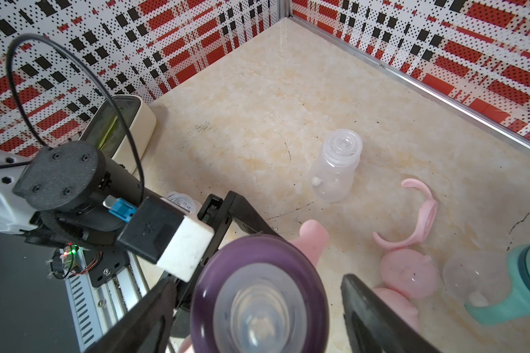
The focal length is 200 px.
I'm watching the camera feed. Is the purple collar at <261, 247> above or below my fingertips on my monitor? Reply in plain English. In the 2D image, the purple collar at <261, 247> is above the fingertips.
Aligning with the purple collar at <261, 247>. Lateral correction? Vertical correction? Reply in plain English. For a straight-on approach to the purple collar at <261, 247>, shift the end effector 0.2 cm to the right and 1.6 cm up.
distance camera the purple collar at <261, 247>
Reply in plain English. The distance from the camera to the purple collar at <261, 247> is 9.8 cm.
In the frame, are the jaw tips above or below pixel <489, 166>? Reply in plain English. The jaw tips appear below pixel <489, 166> in the frame.
